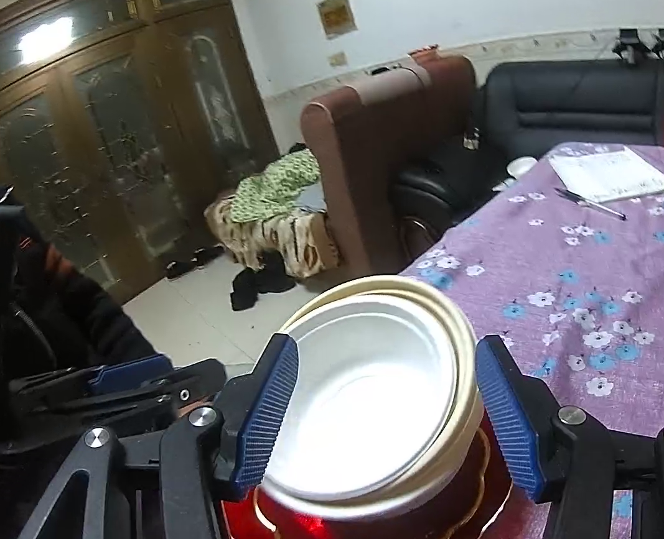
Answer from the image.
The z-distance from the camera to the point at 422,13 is 175.6 centimeters.
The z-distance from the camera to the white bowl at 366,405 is 21.8 centimeters.
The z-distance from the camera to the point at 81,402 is 13.1 centimeters.
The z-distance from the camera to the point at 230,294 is 214.5 centimeters.
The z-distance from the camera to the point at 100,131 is 242.0 centimeters.
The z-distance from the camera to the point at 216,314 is 217.4 centimeters.
